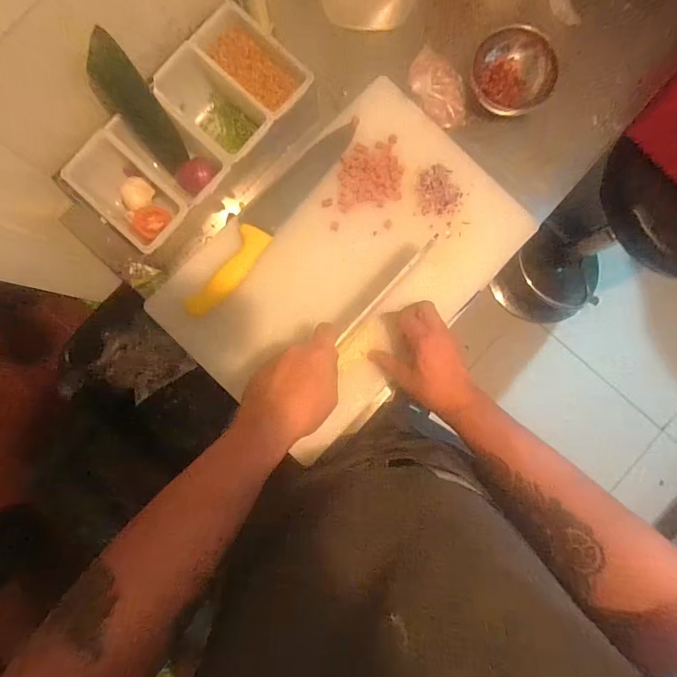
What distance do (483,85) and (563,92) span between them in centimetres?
12.7

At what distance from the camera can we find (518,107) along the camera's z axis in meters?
0.538

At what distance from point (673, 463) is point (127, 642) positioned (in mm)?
1480

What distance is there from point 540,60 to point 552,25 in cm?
9.7

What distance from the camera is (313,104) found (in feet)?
1.768

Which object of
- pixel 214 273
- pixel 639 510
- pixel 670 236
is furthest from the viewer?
pixel 639 510

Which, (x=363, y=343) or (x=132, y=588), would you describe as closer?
(x=132, y=588)

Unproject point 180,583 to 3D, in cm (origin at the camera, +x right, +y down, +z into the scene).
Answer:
(-11.4, 17.6, 28.9)

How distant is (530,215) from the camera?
53.7 centimetres

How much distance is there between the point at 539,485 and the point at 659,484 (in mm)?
1181

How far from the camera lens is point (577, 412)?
124.5cm

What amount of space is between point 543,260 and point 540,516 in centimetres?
102.3

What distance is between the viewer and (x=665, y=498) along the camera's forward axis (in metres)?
1.180

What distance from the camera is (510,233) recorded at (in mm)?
533

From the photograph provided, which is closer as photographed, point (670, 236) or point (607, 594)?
point (607, 594)

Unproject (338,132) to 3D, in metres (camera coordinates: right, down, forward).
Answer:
(0.000, -0.271, 0.528)

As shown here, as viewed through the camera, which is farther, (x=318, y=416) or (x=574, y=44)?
(x=574, y=44)

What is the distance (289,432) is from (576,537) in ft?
0.793

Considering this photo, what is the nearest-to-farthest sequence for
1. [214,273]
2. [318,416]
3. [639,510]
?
[318,416]
[214,273]
[639,510]

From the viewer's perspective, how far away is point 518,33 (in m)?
0.501

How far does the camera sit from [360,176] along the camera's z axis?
0.523 metres

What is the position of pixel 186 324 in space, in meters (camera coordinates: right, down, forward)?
(-0.190, -0.017, 0.500)

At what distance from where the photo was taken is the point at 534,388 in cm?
128.3
